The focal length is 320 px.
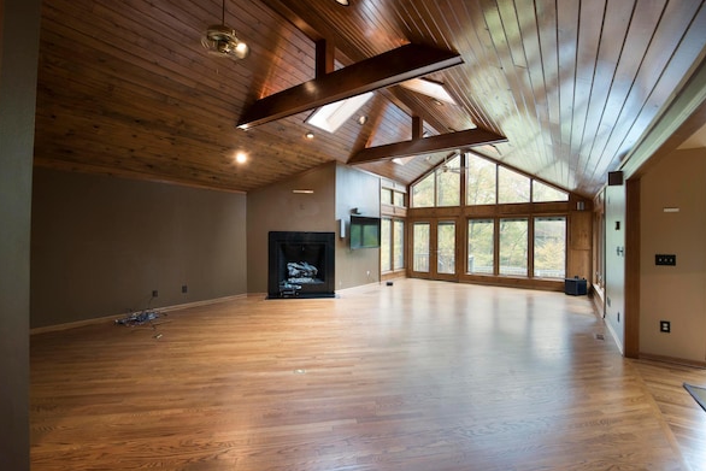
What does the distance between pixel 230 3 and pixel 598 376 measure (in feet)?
16.7

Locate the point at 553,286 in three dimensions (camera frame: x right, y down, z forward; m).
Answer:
(5.00, 1.26, 7.78)

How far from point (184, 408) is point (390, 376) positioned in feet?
5.78

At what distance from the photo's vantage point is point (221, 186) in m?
6.47

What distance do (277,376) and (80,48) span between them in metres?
3.52

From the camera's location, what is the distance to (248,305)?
623 cm

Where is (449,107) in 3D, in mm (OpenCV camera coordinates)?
(1501, -1963, 4888)

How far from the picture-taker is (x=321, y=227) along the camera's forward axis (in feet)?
24.1

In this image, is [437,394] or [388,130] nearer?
[437,394]

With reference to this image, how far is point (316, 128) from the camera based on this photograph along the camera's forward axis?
573cm

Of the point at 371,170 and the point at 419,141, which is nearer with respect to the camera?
the point at 419,141

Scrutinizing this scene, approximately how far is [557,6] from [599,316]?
18.2 ft

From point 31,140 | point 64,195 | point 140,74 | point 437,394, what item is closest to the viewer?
point 31,140

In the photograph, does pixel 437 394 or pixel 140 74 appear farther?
pixel 140 74

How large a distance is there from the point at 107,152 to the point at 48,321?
95.5 inches

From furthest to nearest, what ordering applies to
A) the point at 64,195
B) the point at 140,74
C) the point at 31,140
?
the point at 64,195, the point at 140,74, the point at 31,140

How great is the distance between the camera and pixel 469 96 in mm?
3692

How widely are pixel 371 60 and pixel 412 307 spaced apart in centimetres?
421

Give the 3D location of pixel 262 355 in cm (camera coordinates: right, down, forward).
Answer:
(-102, 136, 364)

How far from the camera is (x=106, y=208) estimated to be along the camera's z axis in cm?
500

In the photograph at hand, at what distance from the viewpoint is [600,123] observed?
2804 millimetres

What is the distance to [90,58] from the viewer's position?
311cm

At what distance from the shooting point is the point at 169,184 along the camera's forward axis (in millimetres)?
5730
